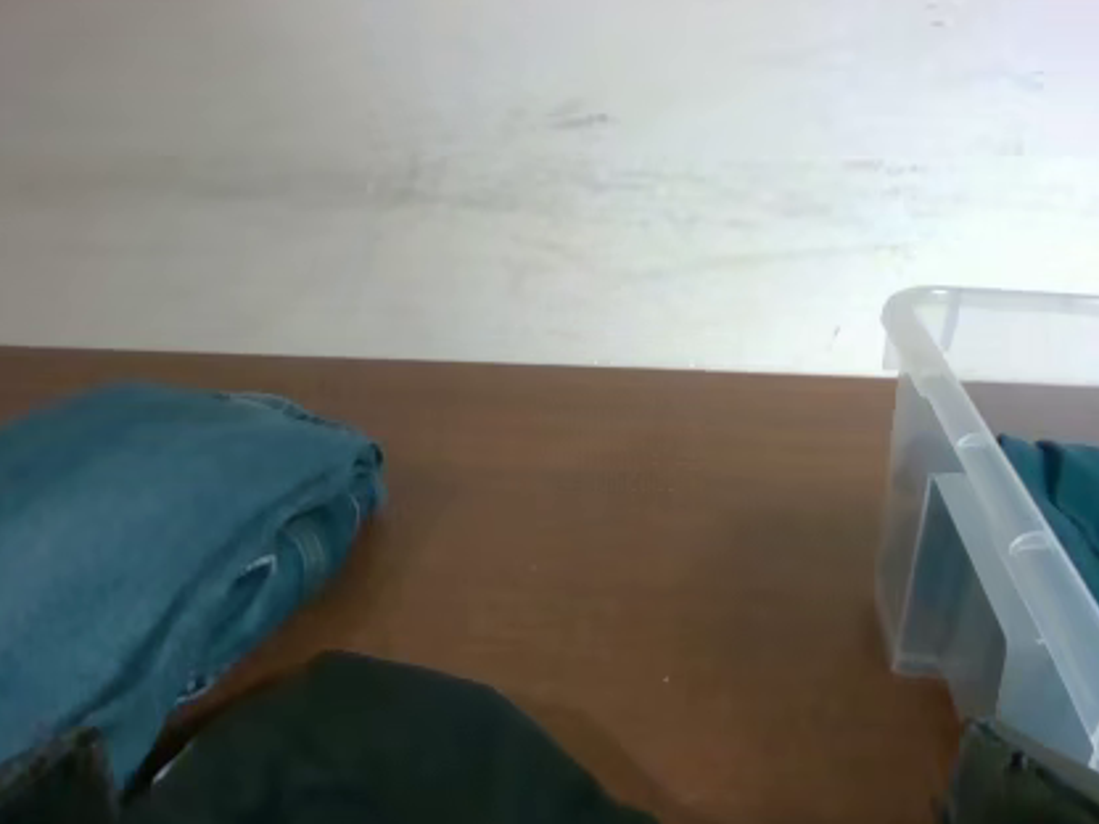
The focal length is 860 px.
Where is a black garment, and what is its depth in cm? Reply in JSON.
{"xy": [373, 809], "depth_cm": 24.5}
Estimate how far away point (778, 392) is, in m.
0.59
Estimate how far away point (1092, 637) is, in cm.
17.1
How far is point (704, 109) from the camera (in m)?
0.54
